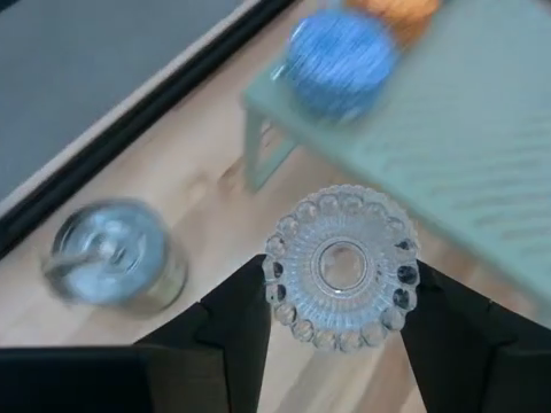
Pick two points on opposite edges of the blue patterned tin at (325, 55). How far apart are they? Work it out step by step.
Physical size ≈ 5.8 cm
Opposite edges: (291, 37), (381, 85)
Size in the image = √((381 − 291)² + (85 − 37)²) = 102 px
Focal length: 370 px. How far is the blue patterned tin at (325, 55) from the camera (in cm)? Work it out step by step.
Depth = focal length × physical size ÷ size in the image = 370 × 5.8 ÷ 102 = 21.0 cm
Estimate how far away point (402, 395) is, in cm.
32.9
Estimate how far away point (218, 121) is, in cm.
41.0
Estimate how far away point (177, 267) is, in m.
0.307
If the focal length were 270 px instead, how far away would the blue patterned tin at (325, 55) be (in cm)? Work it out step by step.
Depth = focal length × physical size ÷ size in the image = 270 × 5.8 ÷ 102 = 15.4 cm
